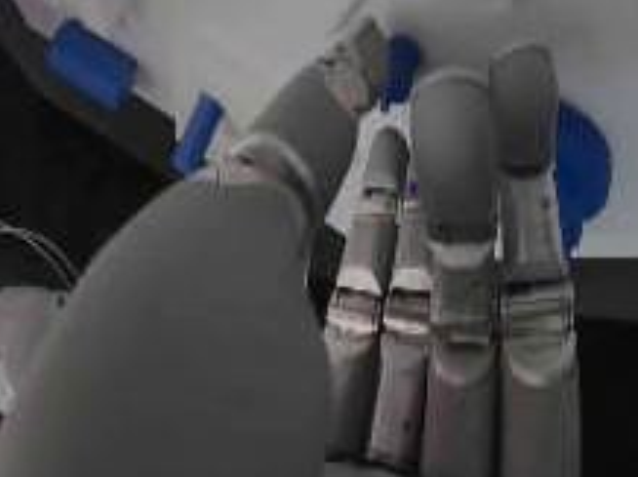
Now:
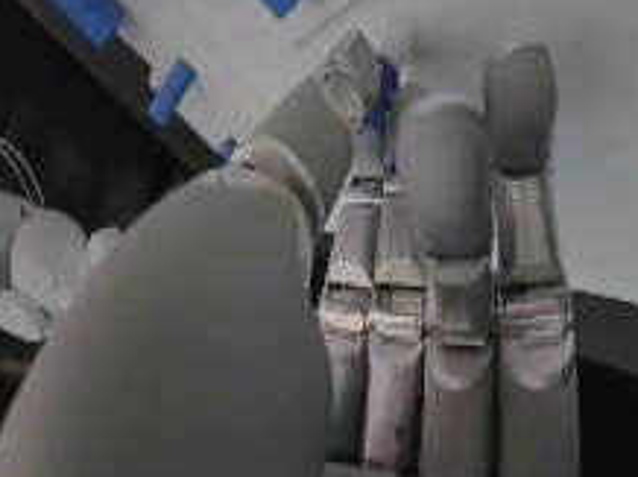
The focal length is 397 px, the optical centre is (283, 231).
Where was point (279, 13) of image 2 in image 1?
out of view
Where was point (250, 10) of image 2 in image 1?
out of view
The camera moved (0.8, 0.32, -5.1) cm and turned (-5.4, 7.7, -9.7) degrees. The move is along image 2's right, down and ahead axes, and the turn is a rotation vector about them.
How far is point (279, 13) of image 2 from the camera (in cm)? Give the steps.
In image 1: out of view, so can't triangulate
Depth ≈ 12.4 cm
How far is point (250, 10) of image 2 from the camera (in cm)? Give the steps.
In image 1: out of view, so can't triangulate
Depth ≈ 17.3 cm
